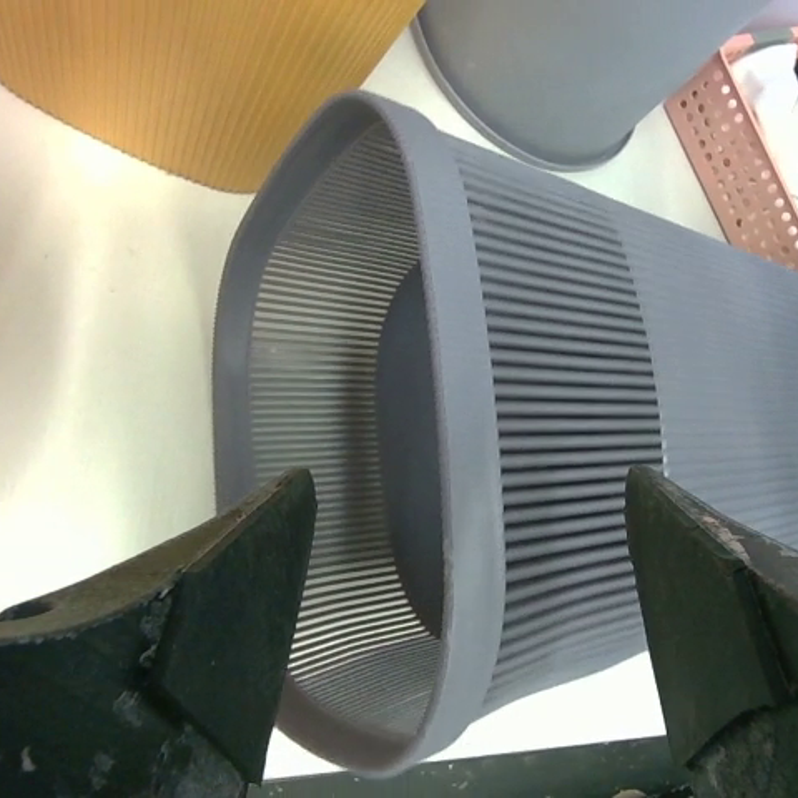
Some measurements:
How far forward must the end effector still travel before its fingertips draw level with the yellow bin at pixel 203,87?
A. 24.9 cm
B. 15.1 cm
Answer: A. 24.9 cm
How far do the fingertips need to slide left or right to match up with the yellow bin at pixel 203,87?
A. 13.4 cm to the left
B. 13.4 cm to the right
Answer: A. 13.4 cm to the left
